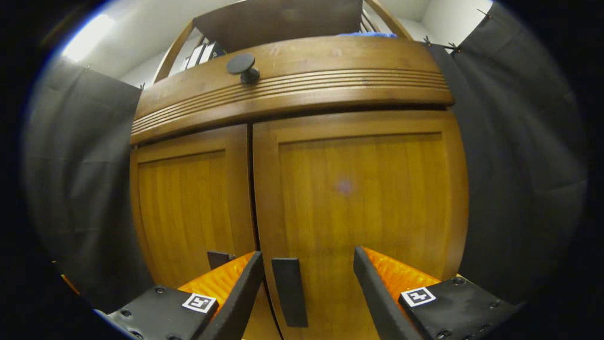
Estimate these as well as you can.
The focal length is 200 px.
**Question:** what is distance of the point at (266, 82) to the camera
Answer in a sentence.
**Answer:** It's roughly 215 mm from the lens.

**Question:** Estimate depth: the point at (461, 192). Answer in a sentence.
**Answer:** The point at (461, 192) sits about 171 mm away.

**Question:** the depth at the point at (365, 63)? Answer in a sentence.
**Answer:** That's 199 mm.

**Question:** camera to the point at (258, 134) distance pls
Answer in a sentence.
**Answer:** The camera is 215 mm from the point at (258, 134).

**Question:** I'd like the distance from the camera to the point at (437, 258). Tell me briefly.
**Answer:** 169 mm.

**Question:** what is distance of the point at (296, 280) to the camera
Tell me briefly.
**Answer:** Approximately 188 mm.

